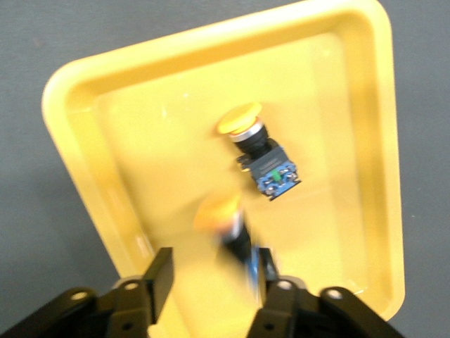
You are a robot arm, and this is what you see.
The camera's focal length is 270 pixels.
In the real scene, the yellow tray near 133,113 and the yellow button near 240,119 are separated by 3 inches, point to point.
